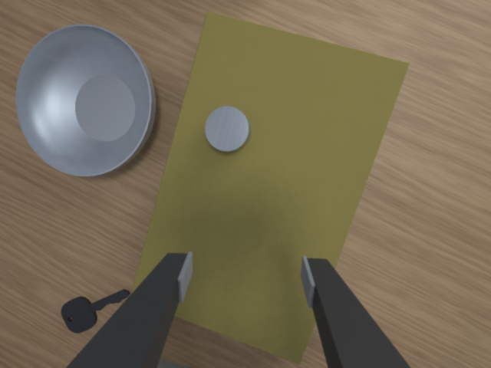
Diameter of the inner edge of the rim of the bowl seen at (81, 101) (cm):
8.9
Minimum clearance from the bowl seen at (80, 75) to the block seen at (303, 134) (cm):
1.7
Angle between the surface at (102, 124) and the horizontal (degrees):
0
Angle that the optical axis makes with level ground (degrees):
80
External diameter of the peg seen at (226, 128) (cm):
2.4
